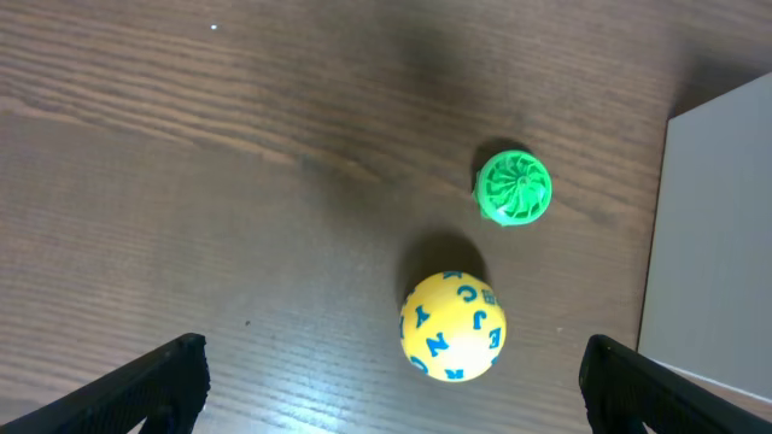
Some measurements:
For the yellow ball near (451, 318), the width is 60 mm.
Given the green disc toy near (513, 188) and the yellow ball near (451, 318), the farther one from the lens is the green disc toy.
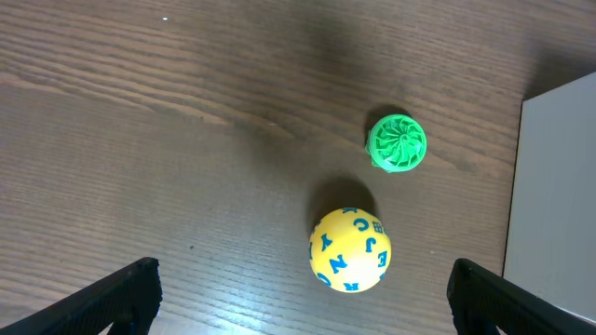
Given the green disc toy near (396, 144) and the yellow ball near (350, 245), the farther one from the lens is the green disc toy.
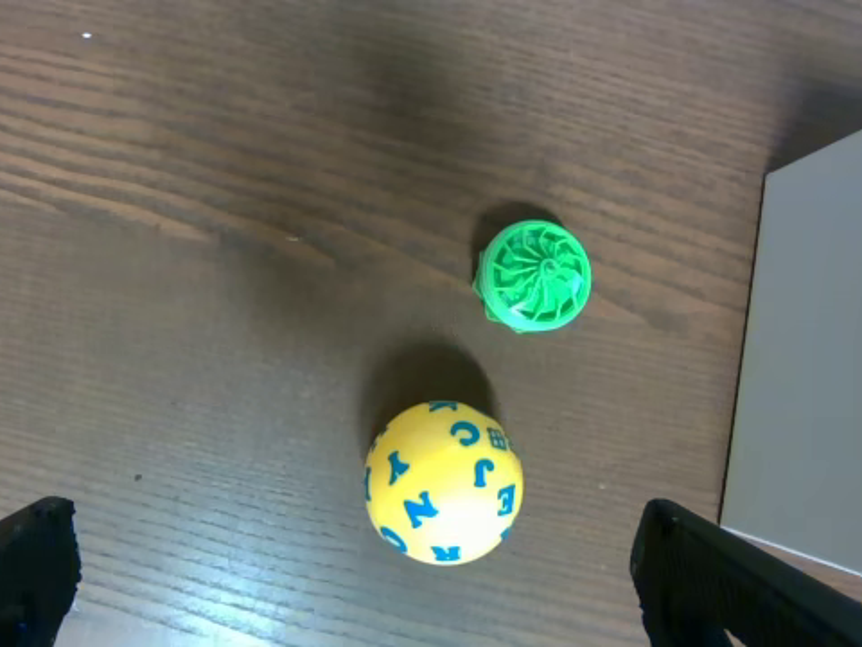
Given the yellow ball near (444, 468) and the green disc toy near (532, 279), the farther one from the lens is the green disc toy.
